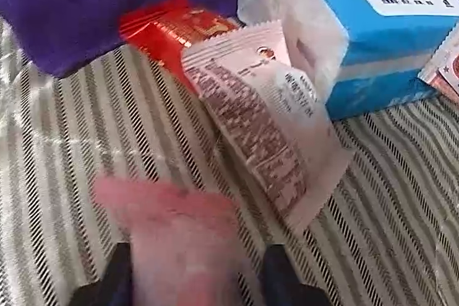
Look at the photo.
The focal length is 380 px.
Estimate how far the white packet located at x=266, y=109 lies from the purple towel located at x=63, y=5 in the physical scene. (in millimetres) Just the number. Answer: 101
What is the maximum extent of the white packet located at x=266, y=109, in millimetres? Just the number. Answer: 78
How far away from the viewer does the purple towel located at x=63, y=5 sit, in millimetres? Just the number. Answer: 153
